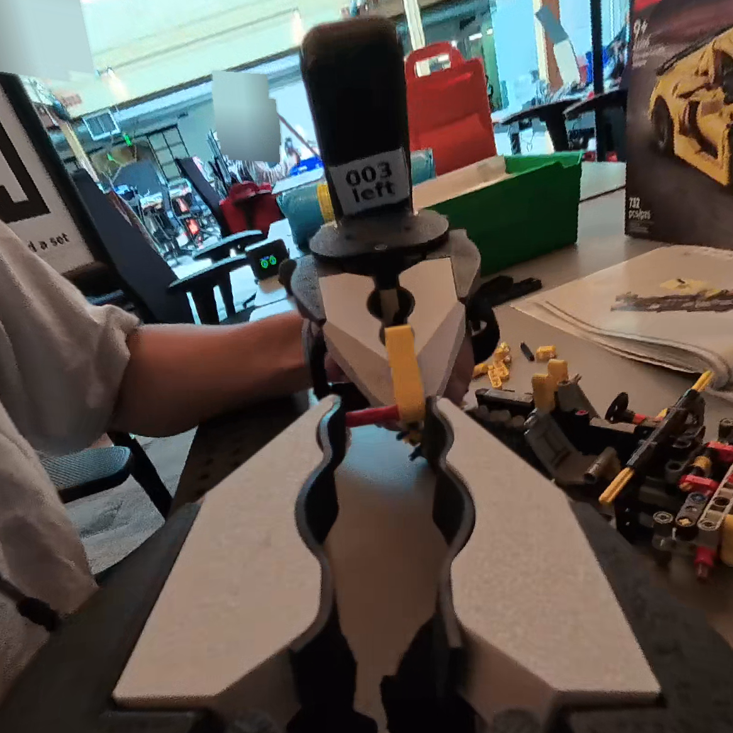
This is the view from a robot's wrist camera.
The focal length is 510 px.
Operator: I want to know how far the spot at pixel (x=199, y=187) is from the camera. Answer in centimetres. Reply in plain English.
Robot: Looking through the camera, the spot at pixel (x=199, y=187) is about 328.6 cm away.
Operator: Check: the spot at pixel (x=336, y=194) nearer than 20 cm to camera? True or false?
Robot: False.
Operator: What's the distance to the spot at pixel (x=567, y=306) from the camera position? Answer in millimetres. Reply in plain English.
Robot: The estimated depth of the spot at pixel (x=567, y=306) from the camera is 497 mm.
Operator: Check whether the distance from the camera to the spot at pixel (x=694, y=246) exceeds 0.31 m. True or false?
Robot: True.
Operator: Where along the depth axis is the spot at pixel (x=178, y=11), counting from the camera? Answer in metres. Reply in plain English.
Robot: Along the camera's viewing axis, the spot at pixel (x=178, y=11) is 5.820 m out.
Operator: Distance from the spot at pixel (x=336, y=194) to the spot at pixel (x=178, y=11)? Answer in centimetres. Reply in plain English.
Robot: The distance separating the spot at pixel (x=178, y=11) and the spot at pixel (x=336, y=194) is roughly 667.9 cm.
